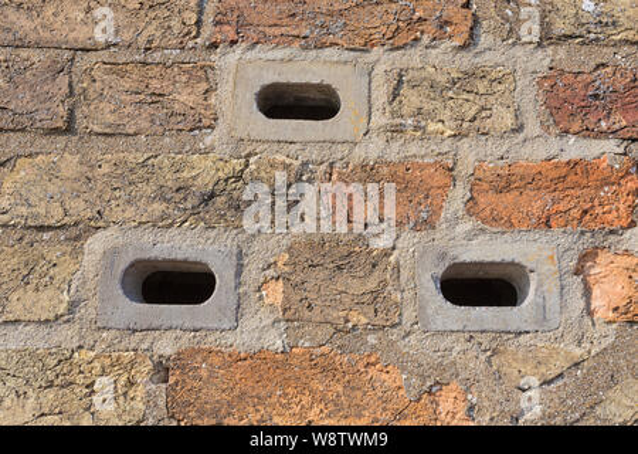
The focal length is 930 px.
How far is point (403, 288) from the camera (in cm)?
67.7
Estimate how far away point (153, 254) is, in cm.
68.1
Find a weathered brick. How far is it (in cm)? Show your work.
Position in the image: (301, 392)
Opposite edges: (170, 383), (465, 400)
Size in the image = sqrt((465 - 170)^2 + (400 - 383)^2) = 295 px
Physical size: about 21.0 cm
Depth = focal length * physical size / size in the image = 930 * 21.0 / 295 = 66.2 cm
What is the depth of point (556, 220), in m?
0.688
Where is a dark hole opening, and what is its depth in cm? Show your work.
Position in the image: (298, 101)
Opposite edges: (257, 100), (340, 102)
Size in the image = sqrt((340 - 257)^2 + (102 - 100)^2) = 83 px
Physical size: about 6.6 cm
Depth = focal length * physical size / size in the image = 930 * 6.6 / 83 = 74.0 cm
